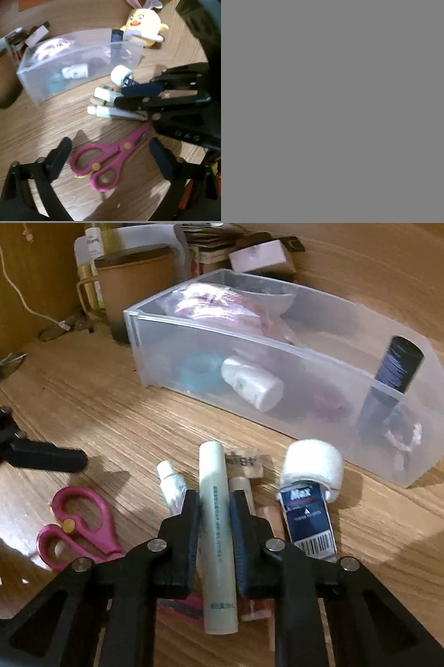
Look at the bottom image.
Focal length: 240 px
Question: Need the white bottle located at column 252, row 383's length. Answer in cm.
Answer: 4.6 cm.

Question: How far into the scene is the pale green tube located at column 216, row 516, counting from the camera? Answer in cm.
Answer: 11.4 cm.

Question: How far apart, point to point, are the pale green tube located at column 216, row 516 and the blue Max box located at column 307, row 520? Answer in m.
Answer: 0.053 m.

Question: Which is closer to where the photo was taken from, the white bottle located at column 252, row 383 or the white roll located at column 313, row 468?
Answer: The white roll.

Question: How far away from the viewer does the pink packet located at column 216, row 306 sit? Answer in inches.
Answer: 5.5 in.

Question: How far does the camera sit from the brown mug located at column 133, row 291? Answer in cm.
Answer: 21.6 cm.

